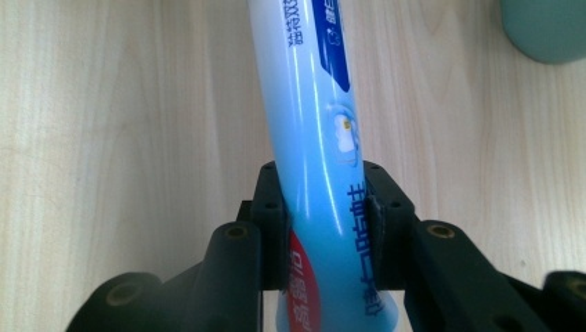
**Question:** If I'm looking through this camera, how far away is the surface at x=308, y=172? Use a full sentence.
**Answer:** The surface at x=308, y=172 appears at a camera distance of 7.8 cm.

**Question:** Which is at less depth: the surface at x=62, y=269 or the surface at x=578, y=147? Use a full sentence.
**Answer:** The nearer to the camera, of the surface at x=62, y=269 and the surface at x=578, y=147, is the surface at x=62, y=269.

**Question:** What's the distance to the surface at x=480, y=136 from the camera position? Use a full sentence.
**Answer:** Seen from the camera, the surface at x=480, y=136 lies at a depth of 17.3 cm.

